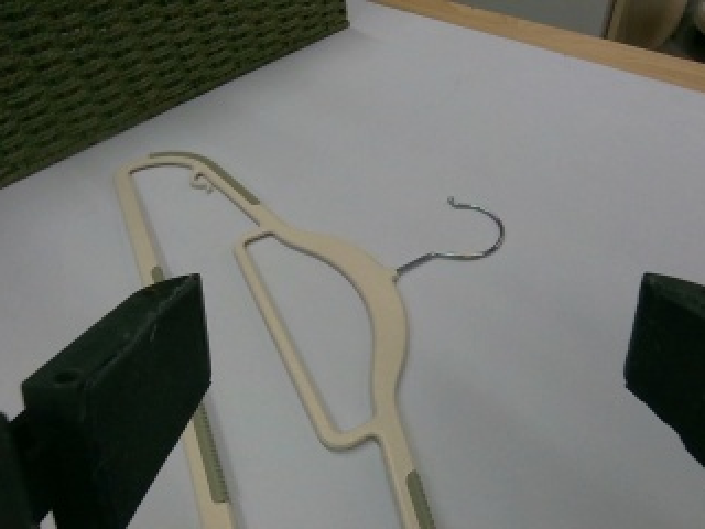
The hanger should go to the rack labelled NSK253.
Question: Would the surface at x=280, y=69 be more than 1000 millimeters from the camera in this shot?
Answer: no

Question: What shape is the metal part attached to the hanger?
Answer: A curved hook shape.

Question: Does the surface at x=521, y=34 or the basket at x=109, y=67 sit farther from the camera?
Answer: the surface at x=521, y=34

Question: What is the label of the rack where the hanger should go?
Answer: The hanger should go to the rack labelled NSK253.

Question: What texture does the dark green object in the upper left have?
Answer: It has a woven texture.

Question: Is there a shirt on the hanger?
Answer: No, there isn't.

